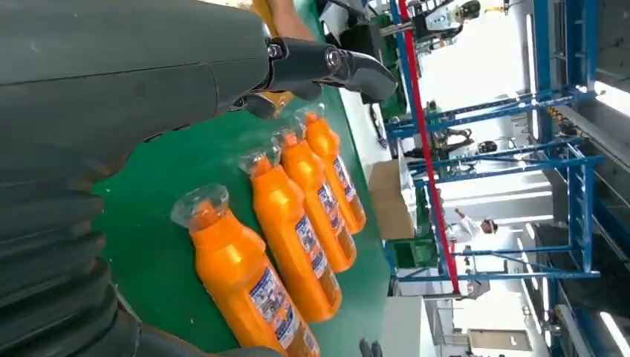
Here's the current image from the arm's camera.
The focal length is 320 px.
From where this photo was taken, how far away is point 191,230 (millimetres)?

Relative to the camera, point 191,230 sits at a depth of 361 millimetres.

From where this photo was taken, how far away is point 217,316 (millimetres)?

Relative to the camera, point 217,316 sits at a depth of 402 millimetres.

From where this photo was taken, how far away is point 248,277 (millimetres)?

Relative to the camera, point 248,277 sits at a depth of 370 millimetres.

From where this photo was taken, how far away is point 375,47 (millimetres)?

Relative to the camera, point 375,47 sits at a depth of 1010 millimetres.

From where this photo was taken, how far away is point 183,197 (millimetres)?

Relative to the camera, point 183,197 sits at a depth of 374 millimetres.

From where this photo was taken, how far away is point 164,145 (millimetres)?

Relative to the camera, point 164,145 sits at a depth of 366 millimetres.

